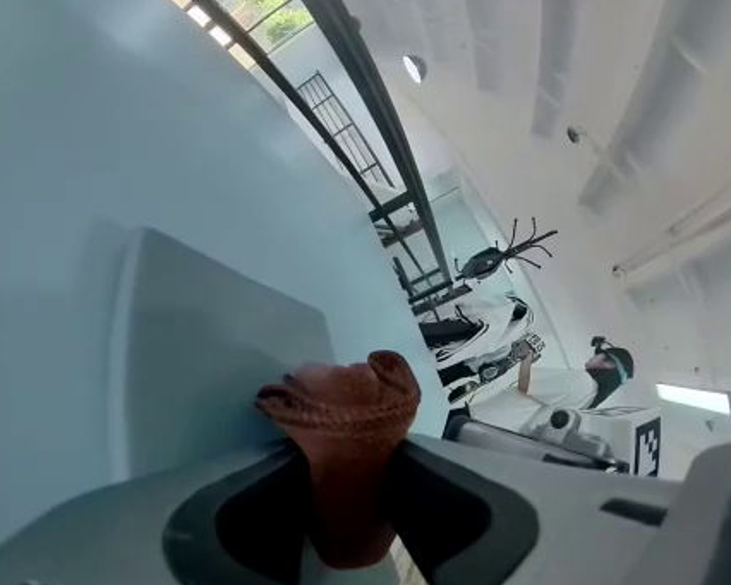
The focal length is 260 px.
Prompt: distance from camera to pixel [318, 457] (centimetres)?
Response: 7.6 centimetres

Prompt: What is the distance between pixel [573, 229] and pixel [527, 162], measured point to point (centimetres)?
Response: 137.2 centimetres

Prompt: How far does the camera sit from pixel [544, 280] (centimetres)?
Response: 375.0 centimetres

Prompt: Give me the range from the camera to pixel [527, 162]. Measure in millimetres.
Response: 3922 millimetres

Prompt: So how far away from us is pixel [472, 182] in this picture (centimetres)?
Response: 429.9 centimetres

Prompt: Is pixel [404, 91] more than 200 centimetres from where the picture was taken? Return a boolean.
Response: True

